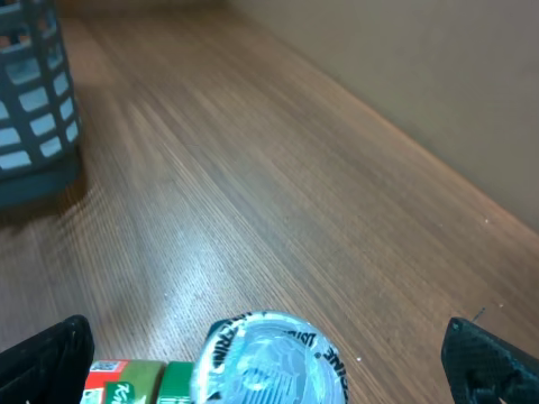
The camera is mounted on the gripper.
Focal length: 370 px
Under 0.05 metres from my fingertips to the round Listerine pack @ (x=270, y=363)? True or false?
True.
